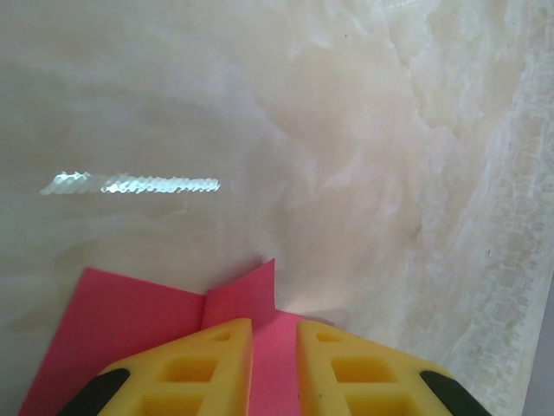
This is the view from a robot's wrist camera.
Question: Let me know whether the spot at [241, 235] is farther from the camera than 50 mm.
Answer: yep

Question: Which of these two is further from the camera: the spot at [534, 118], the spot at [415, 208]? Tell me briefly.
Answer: Farther: the spot at [534, 118]

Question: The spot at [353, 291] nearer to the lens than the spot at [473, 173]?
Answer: yep

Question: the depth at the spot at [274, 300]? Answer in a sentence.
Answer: That's 101 mm.

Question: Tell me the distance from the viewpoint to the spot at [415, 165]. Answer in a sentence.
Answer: It's about 142 mm away.

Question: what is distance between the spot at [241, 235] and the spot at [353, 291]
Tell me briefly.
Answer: Somewhere around 60 mm.

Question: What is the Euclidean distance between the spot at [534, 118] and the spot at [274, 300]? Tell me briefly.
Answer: roughly 259 mm

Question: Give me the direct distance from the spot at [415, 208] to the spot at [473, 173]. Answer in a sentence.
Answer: They're about 65 mm apart.

